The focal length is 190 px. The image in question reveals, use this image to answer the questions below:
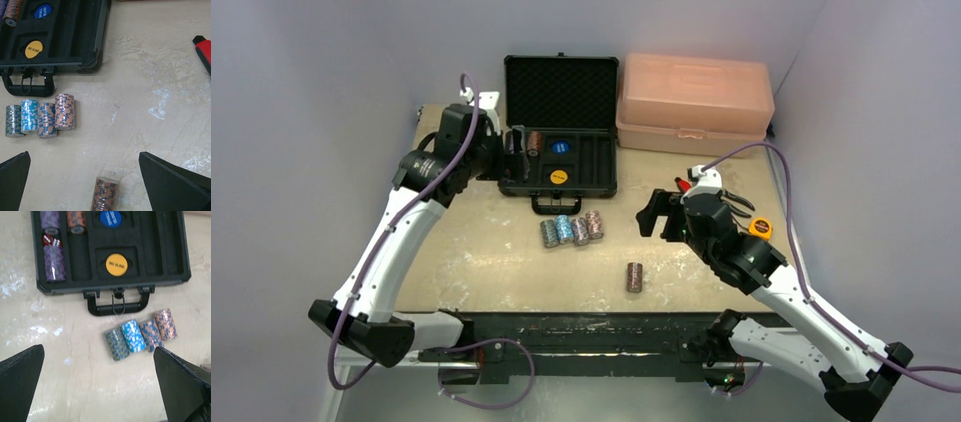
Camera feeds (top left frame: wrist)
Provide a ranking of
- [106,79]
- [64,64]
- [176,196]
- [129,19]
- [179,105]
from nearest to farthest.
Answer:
[176,196]
[179,105]
[64,64]
[106,79]
[129,19]

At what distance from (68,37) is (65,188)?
31.0 cm

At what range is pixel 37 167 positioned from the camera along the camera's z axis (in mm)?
390

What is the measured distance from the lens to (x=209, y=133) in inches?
13.15

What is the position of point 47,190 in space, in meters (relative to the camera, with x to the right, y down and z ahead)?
(-0.117, 0.172, 0.371)

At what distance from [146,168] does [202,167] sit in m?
0.236

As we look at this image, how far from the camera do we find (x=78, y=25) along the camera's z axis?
16.53 inches

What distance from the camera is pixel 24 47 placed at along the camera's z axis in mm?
448

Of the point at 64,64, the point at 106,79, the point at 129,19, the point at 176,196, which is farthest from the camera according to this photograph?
the point at 129,19

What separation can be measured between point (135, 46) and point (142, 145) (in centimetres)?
20.8

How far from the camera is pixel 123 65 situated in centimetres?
40.9

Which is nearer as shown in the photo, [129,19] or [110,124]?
[110,124]

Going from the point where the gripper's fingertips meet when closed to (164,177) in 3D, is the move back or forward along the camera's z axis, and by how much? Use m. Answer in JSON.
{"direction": "back", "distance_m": 0.041}

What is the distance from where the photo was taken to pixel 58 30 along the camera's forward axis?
0.430 m

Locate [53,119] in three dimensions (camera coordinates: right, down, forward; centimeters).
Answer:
(-10.6, 2.9, 38.3)

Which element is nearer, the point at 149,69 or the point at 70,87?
the point at 149,69

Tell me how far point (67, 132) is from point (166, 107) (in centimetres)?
20.0

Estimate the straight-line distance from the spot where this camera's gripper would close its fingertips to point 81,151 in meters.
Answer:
0.242

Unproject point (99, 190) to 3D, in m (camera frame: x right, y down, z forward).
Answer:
(-0.010, 0.140, 0.312)

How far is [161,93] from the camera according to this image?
37.3cm

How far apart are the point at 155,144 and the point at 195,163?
69 mm

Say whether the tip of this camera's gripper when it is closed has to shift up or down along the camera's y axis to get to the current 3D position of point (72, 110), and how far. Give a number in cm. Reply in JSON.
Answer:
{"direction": "up", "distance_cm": 2.9}

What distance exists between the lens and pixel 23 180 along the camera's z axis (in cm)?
12.0

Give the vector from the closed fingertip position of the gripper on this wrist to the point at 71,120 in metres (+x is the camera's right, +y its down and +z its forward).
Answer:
(-0.051, -0.009, 0.228)

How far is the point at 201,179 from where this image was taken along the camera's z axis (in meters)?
0.088

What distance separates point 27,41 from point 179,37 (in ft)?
1.108

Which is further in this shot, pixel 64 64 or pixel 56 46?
pixel 56 46
